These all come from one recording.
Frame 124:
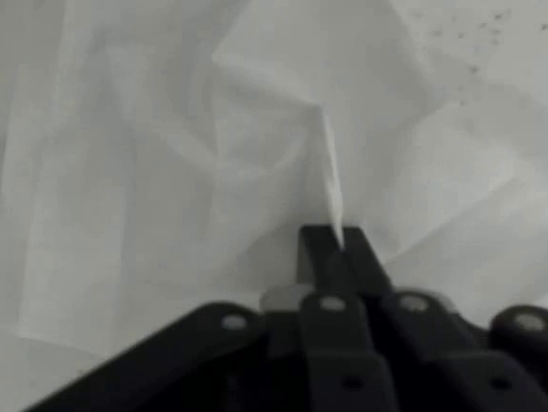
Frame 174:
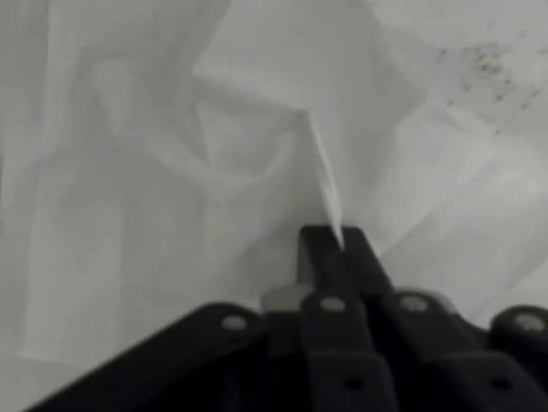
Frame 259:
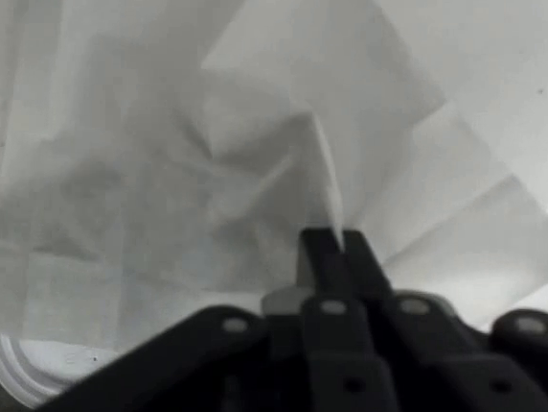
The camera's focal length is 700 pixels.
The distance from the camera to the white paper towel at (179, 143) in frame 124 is 18 centimetres.
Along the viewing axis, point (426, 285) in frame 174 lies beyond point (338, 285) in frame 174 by 3 centimetres.
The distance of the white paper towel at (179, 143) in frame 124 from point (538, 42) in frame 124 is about 9 centimetres.
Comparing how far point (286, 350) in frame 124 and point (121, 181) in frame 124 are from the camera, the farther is point (121, 181) in frame 124.
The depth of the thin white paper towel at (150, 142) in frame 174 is 18 centimetres.
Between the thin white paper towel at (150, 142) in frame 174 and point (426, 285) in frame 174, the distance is 8 centimetres.
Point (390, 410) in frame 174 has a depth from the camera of 9 centimetres.
